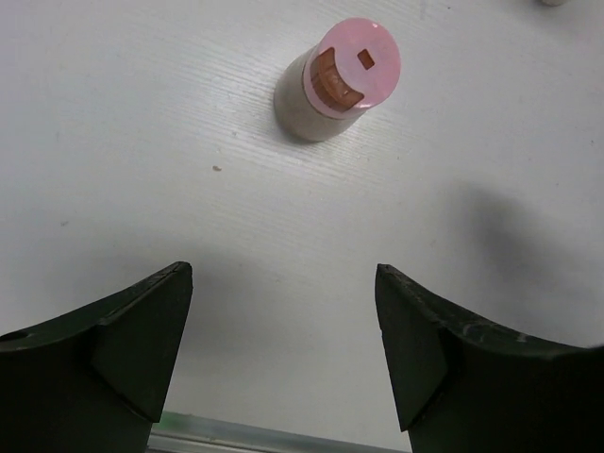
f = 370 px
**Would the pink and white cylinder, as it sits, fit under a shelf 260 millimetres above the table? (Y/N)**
Y

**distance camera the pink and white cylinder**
194 millimetres from the camera.

